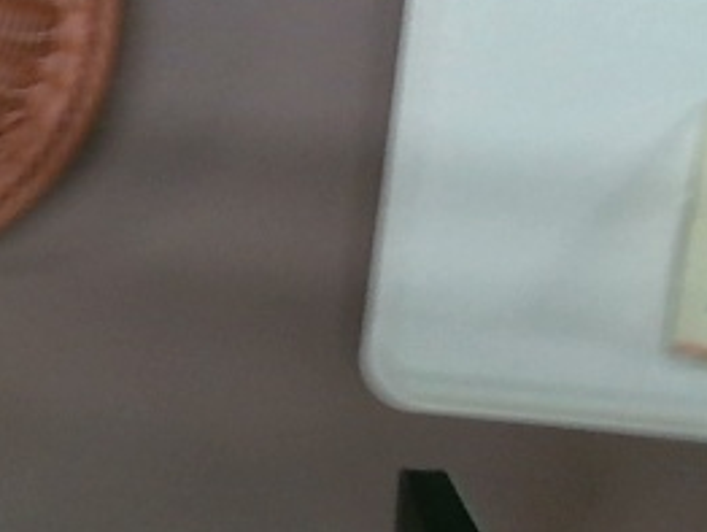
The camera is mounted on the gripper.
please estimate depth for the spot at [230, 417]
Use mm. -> Estimated at 616 mm.
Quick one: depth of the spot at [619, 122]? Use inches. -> 22.5 in, roughly.
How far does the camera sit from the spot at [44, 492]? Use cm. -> The depth is 62.4 cm.
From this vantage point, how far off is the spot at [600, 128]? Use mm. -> That's 573 mm.
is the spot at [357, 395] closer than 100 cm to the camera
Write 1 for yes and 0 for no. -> 1
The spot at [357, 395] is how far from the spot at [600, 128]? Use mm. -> approx 198 mm
